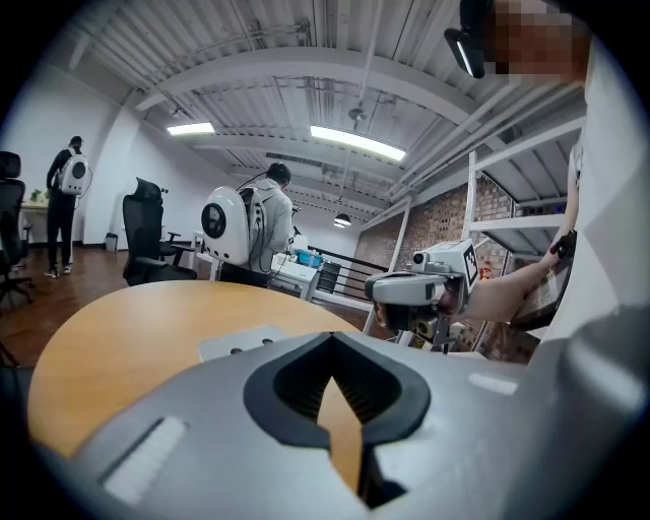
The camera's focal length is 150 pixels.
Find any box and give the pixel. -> <245, 344>
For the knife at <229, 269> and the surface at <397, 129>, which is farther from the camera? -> Not in view
